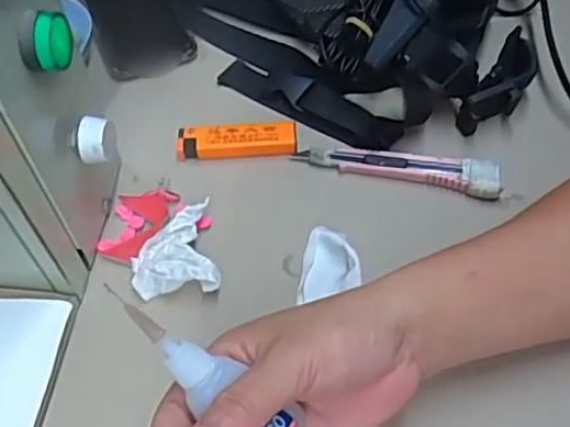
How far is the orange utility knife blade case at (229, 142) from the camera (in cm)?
45.1
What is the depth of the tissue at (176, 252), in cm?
38.9
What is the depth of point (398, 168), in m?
0.433
